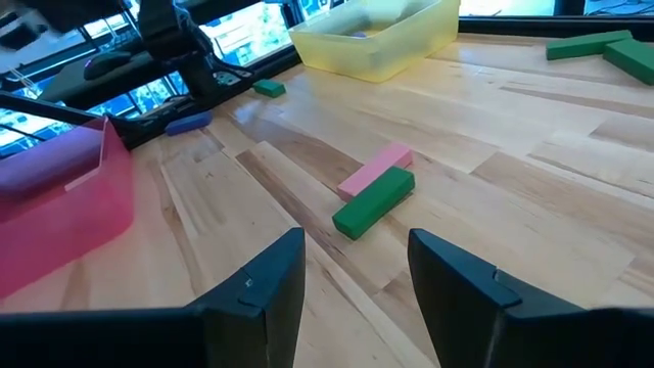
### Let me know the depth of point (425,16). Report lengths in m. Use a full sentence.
Point (425,16) has a depth from the camera of 0.455 m.

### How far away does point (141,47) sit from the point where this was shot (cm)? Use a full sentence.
From the lens, point (141,47) is about 91.1 cm away.

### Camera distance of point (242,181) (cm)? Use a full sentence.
From where the picture was taken, point (242,181) is about 37.1 cm away.

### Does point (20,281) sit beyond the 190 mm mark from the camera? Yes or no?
yes

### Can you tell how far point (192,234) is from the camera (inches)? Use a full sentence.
In camera coordinates, point (192,234) has a depth of 12.6 in.

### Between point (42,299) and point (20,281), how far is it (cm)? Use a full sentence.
Going straight from point (20,281) to point (42,299) covers 4.3 cm.

